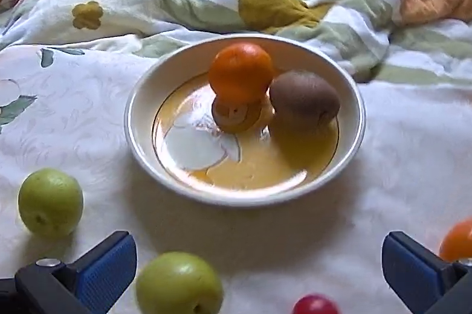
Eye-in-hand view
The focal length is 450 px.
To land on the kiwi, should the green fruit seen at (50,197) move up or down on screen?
up
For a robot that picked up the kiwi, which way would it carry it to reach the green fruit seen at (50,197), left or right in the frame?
left
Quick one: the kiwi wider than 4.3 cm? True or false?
true
